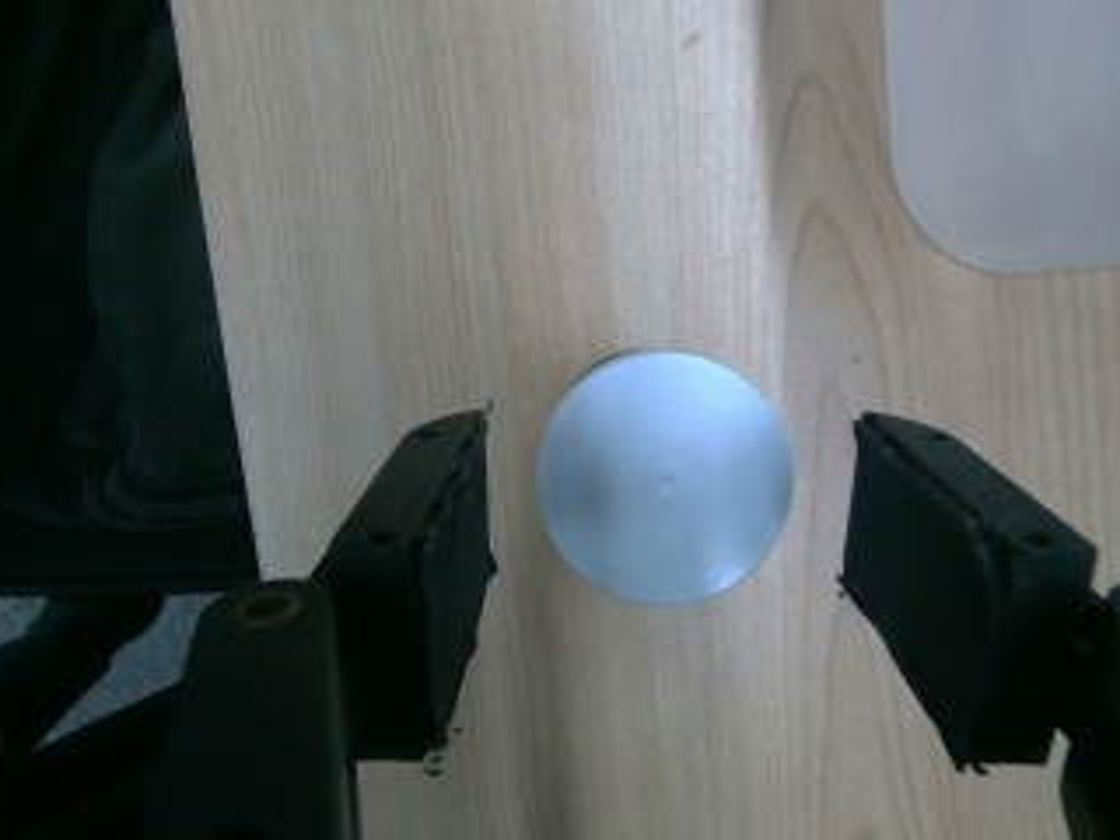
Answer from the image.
**Question:** Ignore everything else; how wide is the small round container? I need it in centimetres. Roughly is fine. Digits only.
**Answer:** 4

